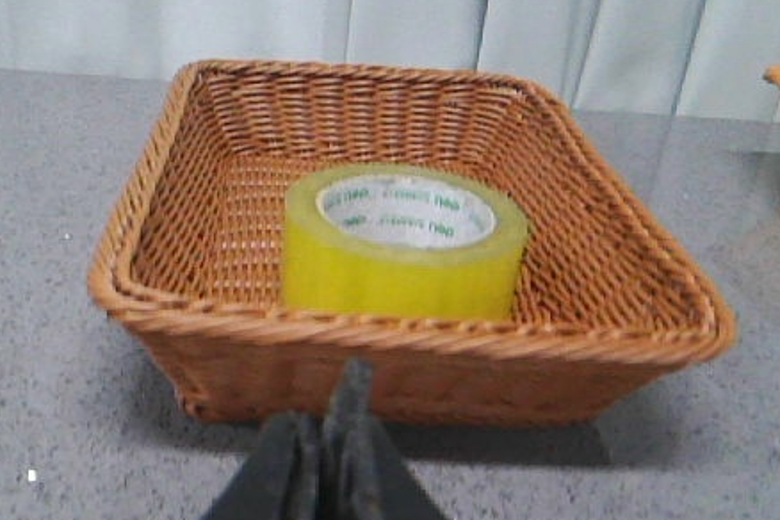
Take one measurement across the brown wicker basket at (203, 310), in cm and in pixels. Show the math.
True size ≈ 24.1 cm
Edge pixels: (104, 238), (681, 248)
Size in the image = √((681 − 104)² + (248 − 238)²) = 577 px
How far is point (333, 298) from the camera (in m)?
0.36
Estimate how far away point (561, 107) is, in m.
0.54
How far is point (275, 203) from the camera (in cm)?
51.7
